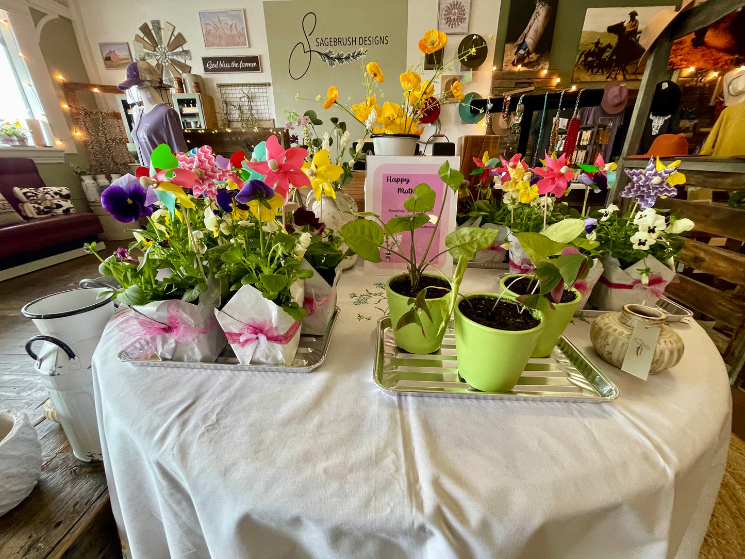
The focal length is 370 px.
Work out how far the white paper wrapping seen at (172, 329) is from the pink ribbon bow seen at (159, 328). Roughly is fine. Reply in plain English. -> I get 2 centimeters.
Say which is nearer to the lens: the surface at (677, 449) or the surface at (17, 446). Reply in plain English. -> Should be the surface at (677, 449).
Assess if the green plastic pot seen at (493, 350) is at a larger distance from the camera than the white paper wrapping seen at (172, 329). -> no
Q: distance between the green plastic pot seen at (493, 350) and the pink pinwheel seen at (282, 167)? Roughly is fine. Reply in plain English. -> approx 34 centimeters
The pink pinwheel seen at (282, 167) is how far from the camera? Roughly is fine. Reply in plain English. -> It's about 45 centimeters away.
